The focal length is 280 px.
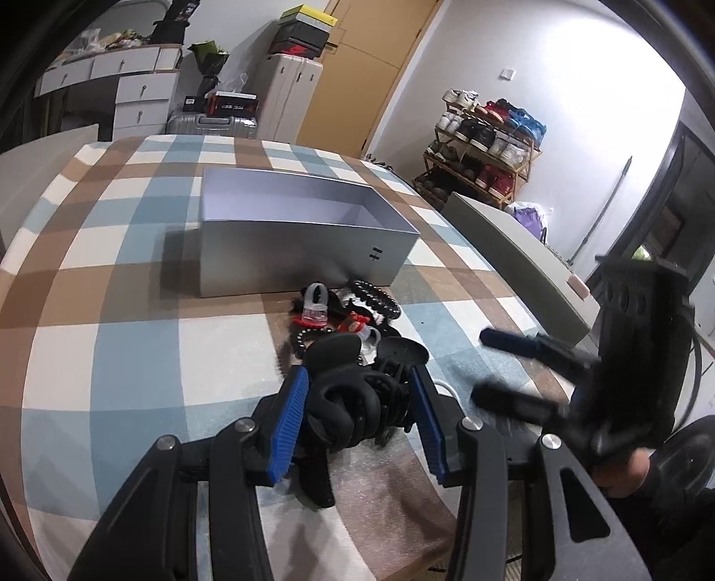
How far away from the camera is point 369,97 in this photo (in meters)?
1.879

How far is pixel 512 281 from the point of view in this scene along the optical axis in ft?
1.555

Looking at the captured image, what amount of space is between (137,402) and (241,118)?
1430 millimetres

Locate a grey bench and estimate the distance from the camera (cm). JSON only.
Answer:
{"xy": [513, 250], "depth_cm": 47.2}

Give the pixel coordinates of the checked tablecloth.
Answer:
(111, 291)

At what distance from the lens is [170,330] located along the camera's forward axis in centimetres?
14.9

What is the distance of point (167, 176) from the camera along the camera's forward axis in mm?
276

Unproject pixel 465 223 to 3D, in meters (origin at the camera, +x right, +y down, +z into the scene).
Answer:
(0.235, -0.179, 0.552)

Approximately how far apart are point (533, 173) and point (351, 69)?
1590 mm

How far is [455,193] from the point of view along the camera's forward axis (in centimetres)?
56.8

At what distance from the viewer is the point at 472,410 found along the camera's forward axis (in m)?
0.199

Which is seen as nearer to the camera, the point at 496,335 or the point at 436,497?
the point at 436,497

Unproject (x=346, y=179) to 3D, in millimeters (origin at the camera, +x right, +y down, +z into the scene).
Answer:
(-21, -236, 480)

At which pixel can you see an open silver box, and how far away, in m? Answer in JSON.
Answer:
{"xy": [295, 232], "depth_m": 0.176}

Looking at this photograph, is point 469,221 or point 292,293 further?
point 469,221

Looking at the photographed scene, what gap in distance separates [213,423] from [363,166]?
2.062 feet

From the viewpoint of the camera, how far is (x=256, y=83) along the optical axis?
124.2cm

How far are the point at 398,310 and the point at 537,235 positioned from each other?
1356 millimetres

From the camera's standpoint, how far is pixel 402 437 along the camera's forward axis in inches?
6.42

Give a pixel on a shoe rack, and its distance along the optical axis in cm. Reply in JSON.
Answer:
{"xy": [486, 148], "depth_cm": 125.2}

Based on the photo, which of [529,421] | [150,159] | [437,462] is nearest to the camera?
[437,462]
